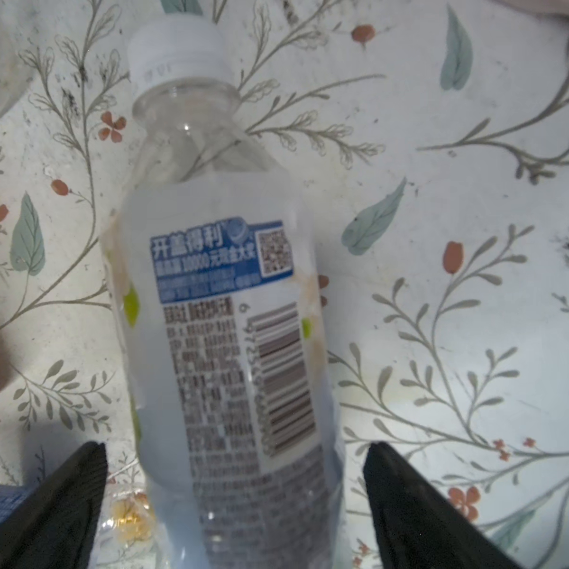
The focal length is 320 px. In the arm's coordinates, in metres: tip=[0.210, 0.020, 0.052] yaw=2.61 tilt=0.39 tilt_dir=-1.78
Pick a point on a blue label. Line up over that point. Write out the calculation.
Blue label: pixel (254, 257)
Where the gripper would land: (247, 391)
Gap right in the picture: about 0.007 m
Gap up in the picture: about 0.057 m
Picture right, in the arm's axes = (cos(yaw), sin(yaw)) = (cos(2.61), sin(2.61)) = (-0.862, 0.507)
Picture up, in the arm's axes = (-sin(yaw), cos(yaw)) = (-0.507, -0.862)
Move = gap right * picture right + gap up * picture up = 0.007 * (-0.862, 0.507) + 0.057 * (-0.507, -0.862) = (-0.035, -0.046) m
Target = tip + move = (0.210, 0.020) + (-0.035, -0.046) = (0.175, -0.026) m
Distance to move = sqrt((-0.035)^2 + (-0.046)^2) = 0.058 m
Lined up before the move (within 0.02 m)? 0.058 >= 0.02, so no
